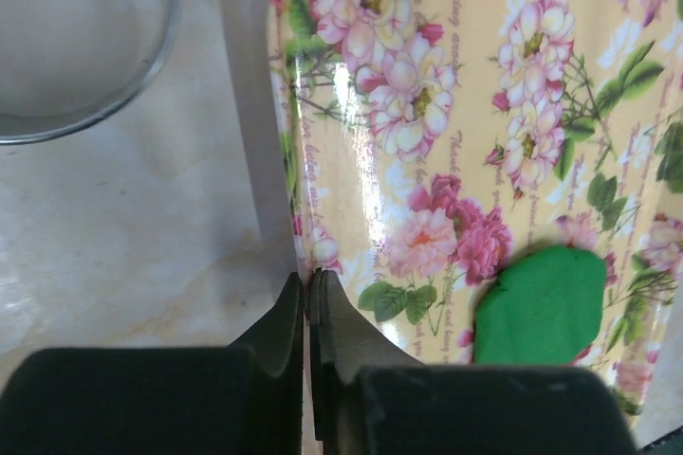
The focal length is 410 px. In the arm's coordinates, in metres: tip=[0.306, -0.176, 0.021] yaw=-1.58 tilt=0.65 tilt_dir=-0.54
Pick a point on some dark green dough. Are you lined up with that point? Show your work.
Dark green dough: pixel (538, 312)
Where the gripper would land if lowered vertically: (310, 275)
Offset right in the picture ≈ 0.112 m
Offset up in the picture ≈ -0.033 m
Picture right, in the arm's axes = (cos(yaw), sin(yaw)) = (cos(-1.58), sin(-1.58)) = (-0.009, -1.000)
Picture up, in the arm's axes = (-sin(yaw), cos(yaw)) = (1.000, -0.009)
Move = offset right · picture right + offset up · picture up = 0.112 · (-0.009, -1.000) + (-0.033) · (1.000, -0.009) = (-0.034, -0.112) m
New position = tip + move = (0.306, -0.176) + (-0.034, -0.112) = (0.272, -0.288) m
Length of the move = √((-0.034)² + (-0.112)²) = 0.117 m
Lined up (within 0.02 m)? 0.117 ≥ 0.02, so no
